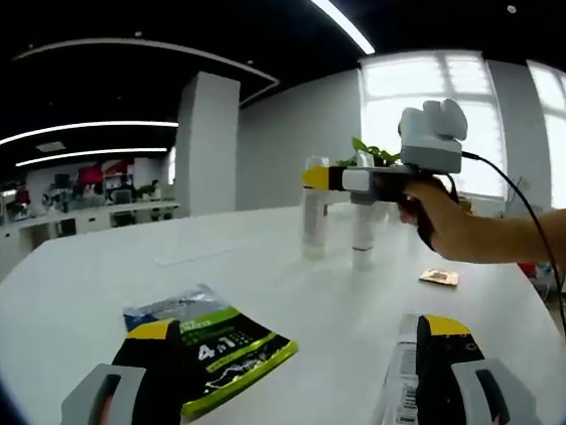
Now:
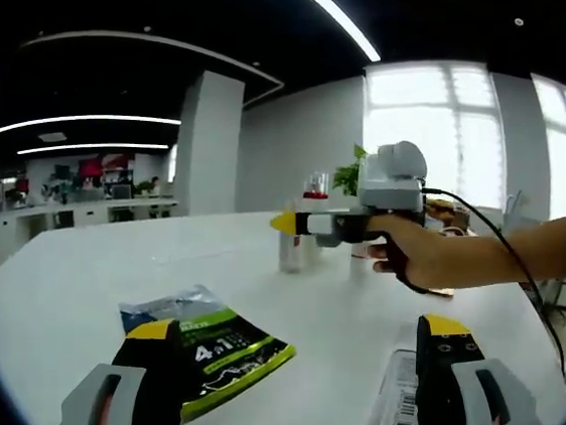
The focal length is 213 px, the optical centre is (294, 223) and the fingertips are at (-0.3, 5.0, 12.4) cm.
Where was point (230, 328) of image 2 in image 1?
[232, 327]
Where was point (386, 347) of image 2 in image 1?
[390, 339]
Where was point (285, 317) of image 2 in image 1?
[289, 315]
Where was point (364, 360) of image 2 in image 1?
[368, 353]
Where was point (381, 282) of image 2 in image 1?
[386, 275]
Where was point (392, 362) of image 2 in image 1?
[395, 354]
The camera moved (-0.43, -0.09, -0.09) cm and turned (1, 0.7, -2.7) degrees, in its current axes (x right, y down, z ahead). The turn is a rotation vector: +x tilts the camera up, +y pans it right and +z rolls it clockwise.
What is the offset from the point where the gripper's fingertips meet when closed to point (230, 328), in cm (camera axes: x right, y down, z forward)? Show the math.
Same point in image 1: (232, 327)
Lens distortion: too large to triangulate
Depth ~ 17.3 cm
Right of the camera ~ -5.9 cm
Down from the camera ~ 9.8 cm
From the fingertips = (right, down, depth) - fingertips = (-5.9, 9.8, 17.3) - (-0.3, 5.0, 12.4) = (-5.6, 4.8, 4.9) cm
Between the fingers? no
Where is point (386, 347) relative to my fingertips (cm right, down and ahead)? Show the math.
Same point in image 1: (390, 339)
Lens distortion: too large to triangulate
Depth ~ 15.5 cm
Right of the camera ~ 8.3 cm
Down from the camera ~ 11.3 cm
From the fingertips = (right, down, depth) - fingertips = (8.3, 11.3, 15.5) - (-0.3, 5.0, 12.4) = (8.6, 6.3, 3.1) cm
Between the fingers? no
